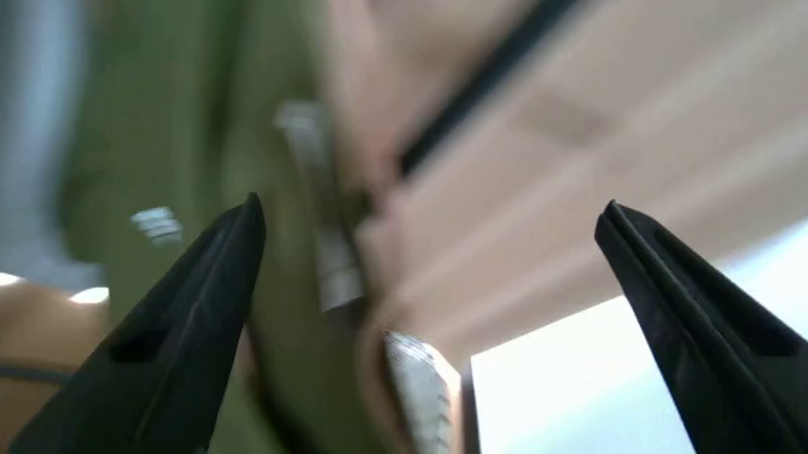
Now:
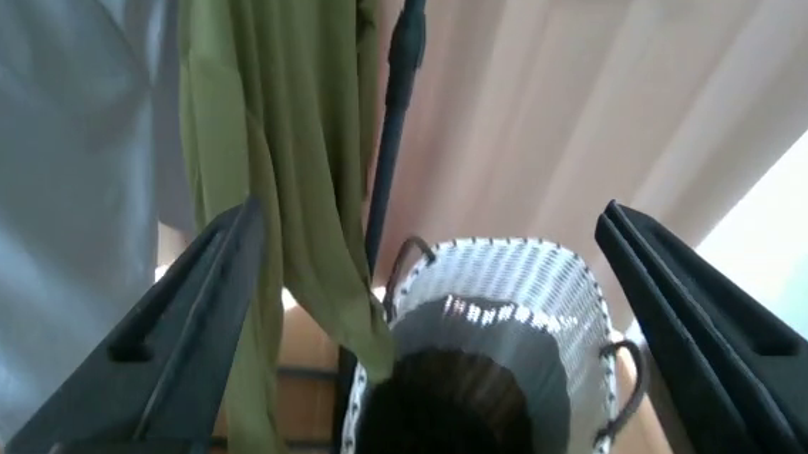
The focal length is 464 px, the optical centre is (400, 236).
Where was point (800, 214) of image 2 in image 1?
[629, 355]
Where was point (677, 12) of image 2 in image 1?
[608, 180]
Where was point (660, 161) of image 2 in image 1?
[540, 271]
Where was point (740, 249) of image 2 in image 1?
[574, 357]
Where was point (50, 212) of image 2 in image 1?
out of view
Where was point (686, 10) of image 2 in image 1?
[615, 182]
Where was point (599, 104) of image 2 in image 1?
[507, 221]
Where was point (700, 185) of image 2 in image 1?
[564, 294]
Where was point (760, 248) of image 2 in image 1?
[589, 364]
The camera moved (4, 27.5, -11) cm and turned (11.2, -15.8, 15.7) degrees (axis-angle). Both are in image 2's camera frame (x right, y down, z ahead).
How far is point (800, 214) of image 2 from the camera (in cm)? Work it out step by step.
Match in image 1: (629, 355)
Lens distortion: small
Corrected for the turn = (629, 355) rotated by (-11.2, 15.8, -15.7) degrees = (891, 387)
Parallax in y = 387 - 214 = 173 px
Pixels from centre = 387 - 236 = 151 px
Depth = (focal length * move down - pixels from centre * move ahead) / parallax = (464 * 27.5 - 151 * (-11)) / 173 = (12760 - (-1661)) / 173 = 14421 / 173 = 83.4 cm
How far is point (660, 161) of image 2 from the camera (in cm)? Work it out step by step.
Match in image 1: (540, 271)
Lens distortion: small
Corrected for the turn = (540, 271) rotated by (-11.2, 15.8, -15.7) degrees = (721, 310)
Parallax in y = 310 - 161 = 149 px
Pixels from centre = 310 - 236 = 74 px
Depth = (focal length * move down - pixels from centre * move ahead) / parallax = (464 * 27.5 - 74 * (-11)) / 149 = (12760 - (-814)) / 149 = 13574 / 149 = 91.1 cm
